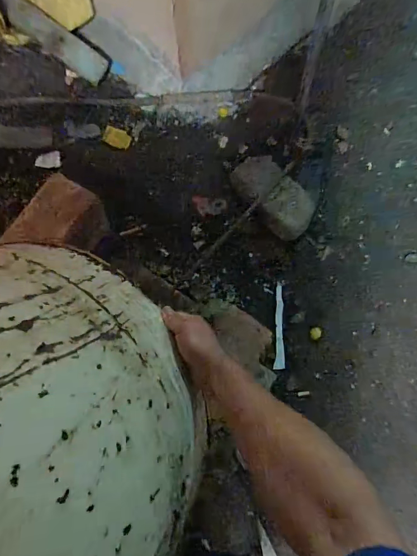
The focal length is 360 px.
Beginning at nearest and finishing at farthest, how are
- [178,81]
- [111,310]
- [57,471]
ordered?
[57,471]
[111,310]
[178,81]

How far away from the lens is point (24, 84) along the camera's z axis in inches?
36.31

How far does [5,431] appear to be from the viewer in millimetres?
260

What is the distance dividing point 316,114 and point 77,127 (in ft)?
1.950

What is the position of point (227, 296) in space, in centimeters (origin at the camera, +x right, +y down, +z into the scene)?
(4.5, 4.4, 86.0)

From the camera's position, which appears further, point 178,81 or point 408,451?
point 178,81

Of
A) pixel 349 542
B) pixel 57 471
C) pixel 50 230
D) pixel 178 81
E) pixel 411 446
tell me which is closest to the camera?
pixel 57 471

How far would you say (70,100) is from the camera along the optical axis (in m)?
0.924

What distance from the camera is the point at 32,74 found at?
93.2 cm

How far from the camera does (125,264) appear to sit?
0.836m

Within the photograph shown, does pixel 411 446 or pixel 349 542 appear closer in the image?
pixel 349 542

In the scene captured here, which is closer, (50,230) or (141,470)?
(141,470)

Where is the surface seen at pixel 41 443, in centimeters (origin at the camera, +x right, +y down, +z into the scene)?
(-12.7, 12.5, 27.7)

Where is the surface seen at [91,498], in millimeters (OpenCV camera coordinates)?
(-94, 177, 293)

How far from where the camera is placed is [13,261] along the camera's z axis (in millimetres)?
434

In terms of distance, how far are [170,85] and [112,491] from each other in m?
0.912

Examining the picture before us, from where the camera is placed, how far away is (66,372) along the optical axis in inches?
13.19

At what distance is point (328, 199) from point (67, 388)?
79.0cm

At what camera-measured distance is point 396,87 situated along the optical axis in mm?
957

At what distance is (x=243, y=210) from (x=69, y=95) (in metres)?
0.533

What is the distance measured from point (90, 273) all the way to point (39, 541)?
12.50 inches

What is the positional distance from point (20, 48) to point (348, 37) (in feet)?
2.834

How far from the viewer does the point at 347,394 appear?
840 mm
